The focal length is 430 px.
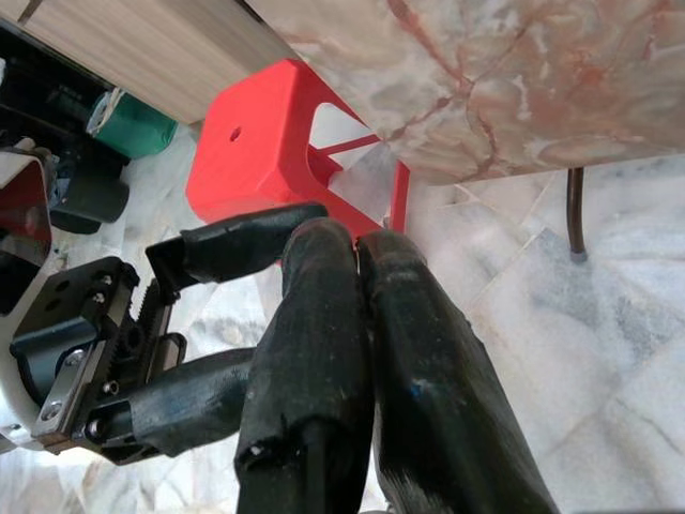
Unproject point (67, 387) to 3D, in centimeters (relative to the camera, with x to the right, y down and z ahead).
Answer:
(-9.3, 4.6, 14.7)

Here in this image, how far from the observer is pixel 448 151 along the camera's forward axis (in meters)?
0.612

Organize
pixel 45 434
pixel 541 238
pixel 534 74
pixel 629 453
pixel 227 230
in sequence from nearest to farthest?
1. pixel 45 434
2. pixel 227 230
3. pixel 534 74
4. pixel 629 453
5. pixel 541 238

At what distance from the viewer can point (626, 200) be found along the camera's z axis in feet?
2.503

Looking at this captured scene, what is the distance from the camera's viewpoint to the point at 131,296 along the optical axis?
182 mm

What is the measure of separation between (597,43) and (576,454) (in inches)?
24.34

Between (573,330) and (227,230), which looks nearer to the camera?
(227,230)

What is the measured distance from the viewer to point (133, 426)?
14.0cm

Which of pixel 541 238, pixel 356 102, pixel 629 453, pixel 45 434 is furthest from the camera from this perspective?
pixel 541 238

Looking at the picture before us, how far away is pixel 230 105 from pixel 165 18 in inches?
23.55

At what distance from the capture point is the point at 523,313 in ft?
2.681

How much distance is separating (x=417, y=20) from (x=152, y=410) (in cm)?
40.5

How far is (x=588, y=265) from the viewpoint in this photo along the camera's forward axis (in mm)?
771

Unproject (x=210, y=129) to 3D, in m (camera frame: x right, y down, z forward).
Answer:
(-0.270, -0.257, 0.891)

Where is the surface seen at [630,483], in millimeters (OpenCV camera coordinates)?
(433, 342, 641)

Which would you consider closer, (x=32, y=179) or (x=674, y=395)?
(x=32, y=179)

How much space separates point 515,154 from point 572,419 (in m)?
0.455

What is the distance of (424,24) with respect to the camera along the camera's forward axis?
40.9cm

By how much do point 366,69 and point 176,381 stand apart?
0.434 meters

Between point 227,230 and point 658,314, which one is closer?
point 227,230

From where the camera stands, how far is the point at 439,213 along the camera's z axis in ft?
3.348

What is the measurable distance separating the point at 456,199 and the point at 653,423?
1.833ft

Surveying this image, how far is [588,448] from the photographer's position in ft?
2.254
